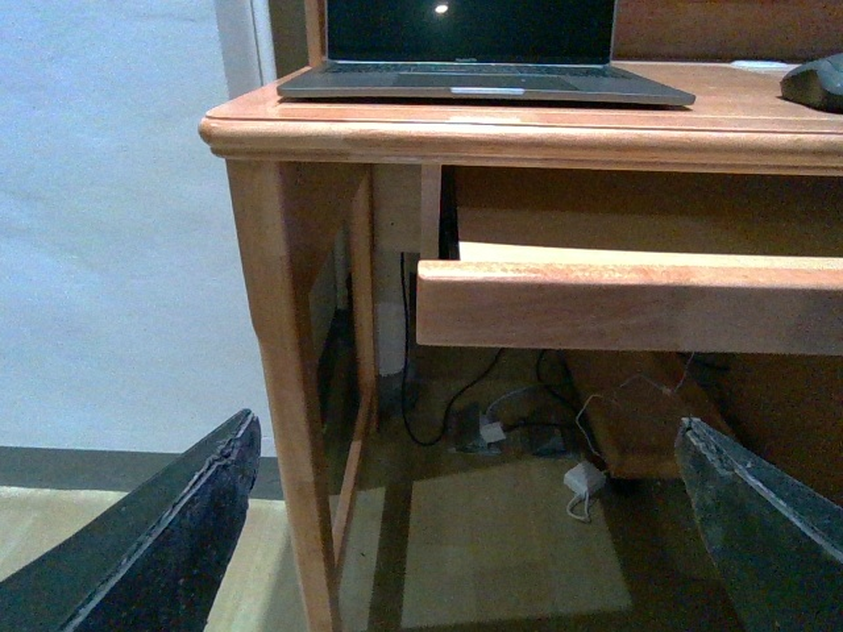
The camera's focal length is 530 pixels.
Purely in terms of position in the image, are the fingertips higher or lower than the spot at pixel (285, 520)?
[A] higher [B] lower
[A] higher
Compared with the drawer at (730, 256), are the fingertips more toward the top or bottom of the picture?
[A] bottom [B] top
[A] bottom
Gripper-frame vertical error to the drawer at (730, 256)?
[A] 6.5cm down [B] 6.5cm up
[A] 6.5cm down
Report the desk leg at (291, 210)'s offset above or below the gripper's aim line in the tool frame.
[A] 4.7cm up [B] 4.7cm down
[B] 4.7cm down
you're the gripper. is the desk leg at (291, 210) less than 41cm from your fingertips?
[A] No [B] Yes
[B] Yes
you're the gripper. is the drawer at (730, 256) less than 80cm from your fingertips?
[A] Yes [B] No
[A] Yes
